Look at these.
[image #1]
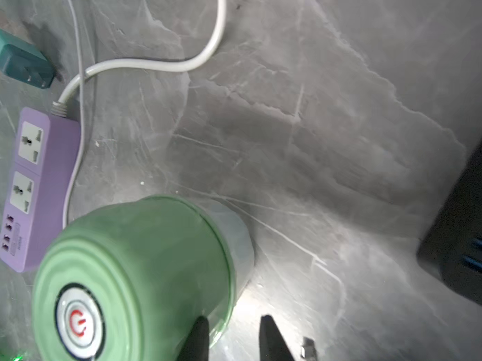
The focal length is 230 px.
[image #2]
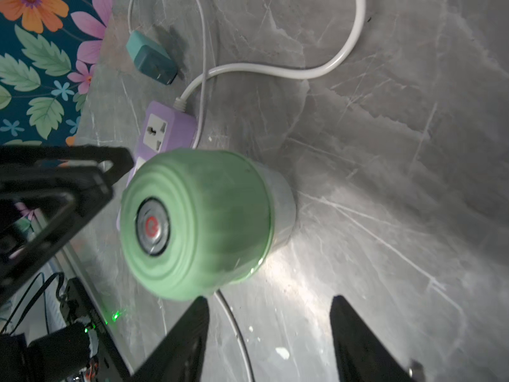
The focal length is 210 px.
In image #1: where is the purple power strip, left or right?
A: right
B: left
B

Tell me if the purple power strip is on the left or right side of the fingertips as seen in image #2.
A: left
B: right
A

